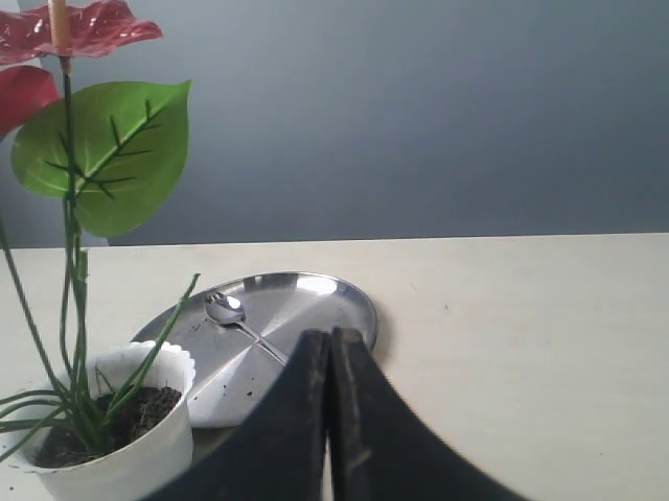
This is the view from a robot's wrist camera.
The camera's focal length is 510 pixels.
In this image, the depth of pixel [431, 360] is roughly 18 inches.
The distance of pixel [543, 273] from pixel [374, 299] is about 7 inches.
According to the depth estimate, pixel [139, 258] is 32 inches from the camera.
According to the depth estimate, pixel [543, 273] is 23 inches from the camera.
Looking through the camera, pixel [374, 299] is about 23 inches away.
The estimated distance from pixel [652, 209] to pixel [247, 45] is 30 inches.
